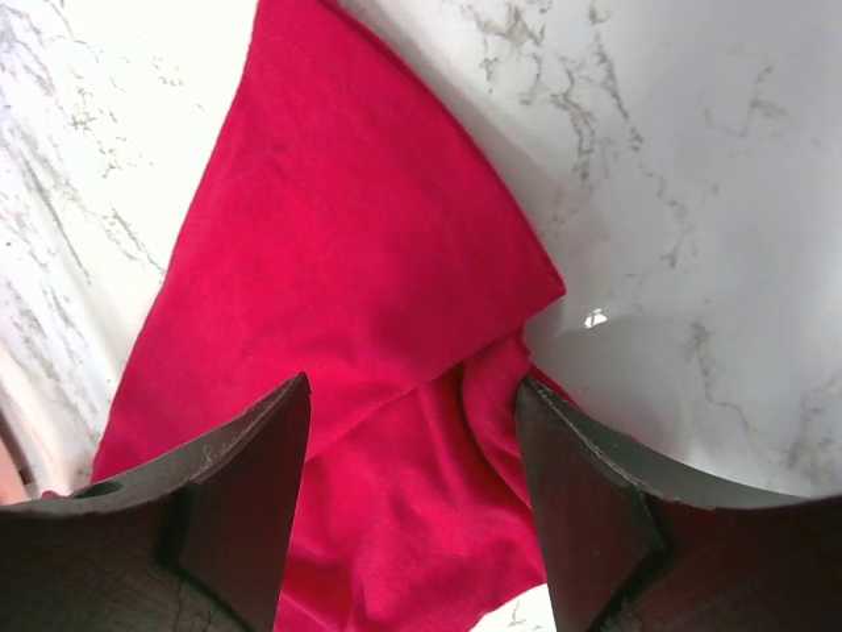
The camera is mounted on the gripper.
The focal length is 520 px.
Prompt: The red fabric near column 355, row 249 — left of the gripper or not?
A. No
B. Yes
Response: B. Yes

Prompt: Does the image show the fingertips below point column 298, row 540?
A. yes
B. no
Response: B. no

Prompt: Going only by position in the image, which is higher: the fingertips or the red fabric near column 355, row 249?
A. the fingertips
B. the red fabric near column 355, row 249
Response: B. the red fabric near column 355, row 249

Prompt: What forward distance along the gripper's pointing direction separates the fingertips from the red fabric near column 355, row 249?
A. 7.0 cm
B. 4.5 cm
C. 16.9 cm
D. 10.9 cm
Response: B. 4.5 cm

